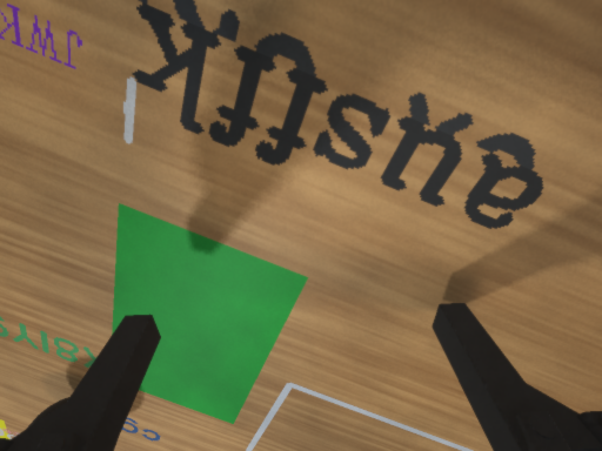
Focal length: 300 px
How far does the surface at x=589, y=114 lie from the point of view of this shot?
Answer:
7.1 centimetres
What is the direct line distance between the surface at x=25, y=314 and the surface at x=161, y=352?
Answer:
6.8 centimetres
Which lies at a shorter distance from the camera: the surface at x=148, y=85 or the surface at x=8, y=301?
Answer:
the surface at x=148, y=85
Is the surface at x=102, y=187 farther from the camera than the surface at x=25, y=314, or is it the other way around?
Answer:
the surface at x=25, y=314
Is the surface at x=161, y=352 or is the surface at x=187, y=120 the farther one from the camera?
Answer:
the surface at x=161, y=352
